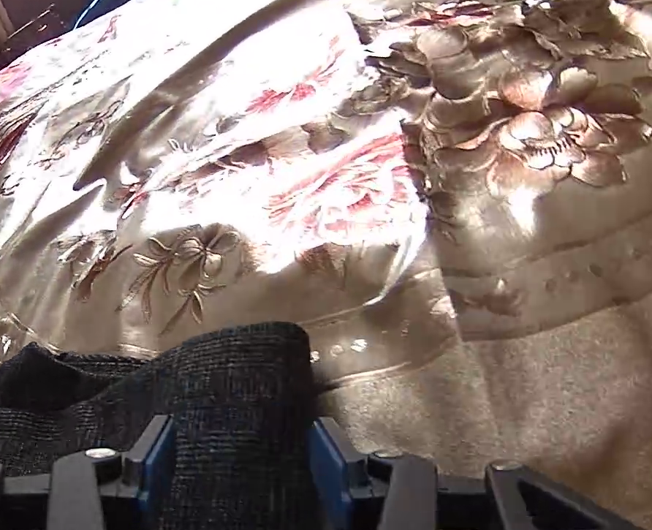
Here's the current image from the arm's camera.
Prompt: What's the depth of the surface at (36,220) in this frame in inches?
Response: 16.0

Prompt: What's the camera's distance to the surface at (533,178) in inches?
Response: 9.3

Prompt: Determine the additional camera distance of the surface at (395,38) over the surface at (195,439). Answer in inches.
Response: 8.4

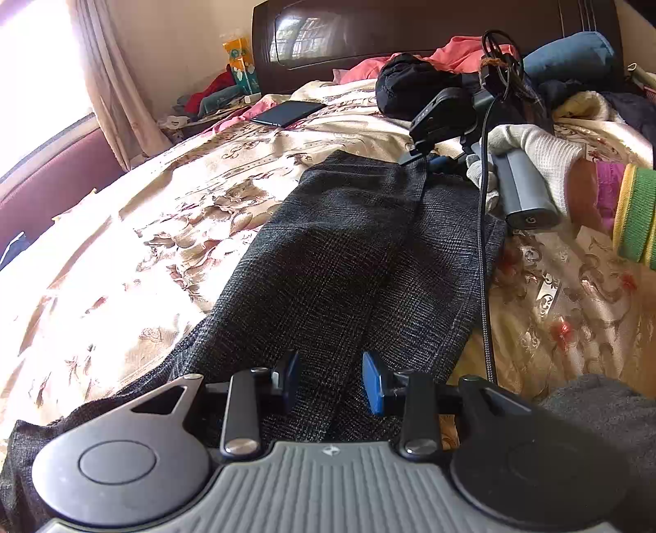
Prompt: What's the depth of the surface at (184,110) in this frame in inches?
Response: 61.1

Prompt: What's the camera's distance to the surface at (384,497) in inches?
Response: 1.8

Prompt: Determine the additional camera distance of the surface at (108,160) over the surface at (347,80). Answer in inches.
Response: 23.7

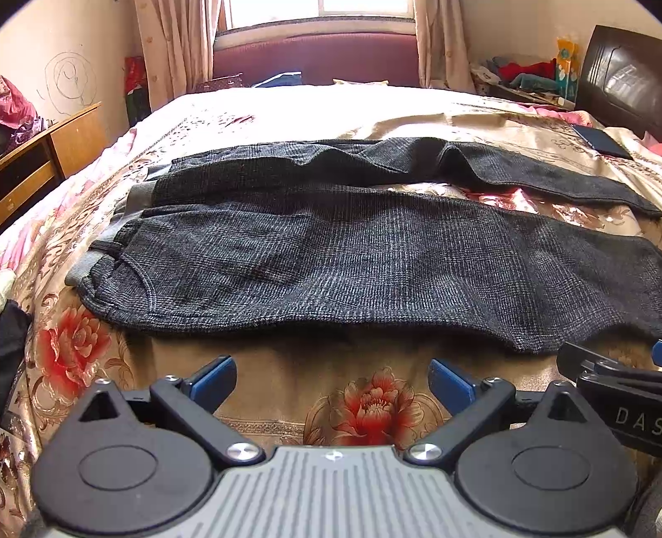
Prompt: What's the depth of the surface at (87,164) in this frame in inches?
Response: 38.1

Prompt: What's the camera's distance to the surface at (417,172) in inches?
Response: 13.8

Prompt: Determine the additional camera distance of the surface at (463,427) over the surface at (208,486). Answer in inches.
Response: 0.8

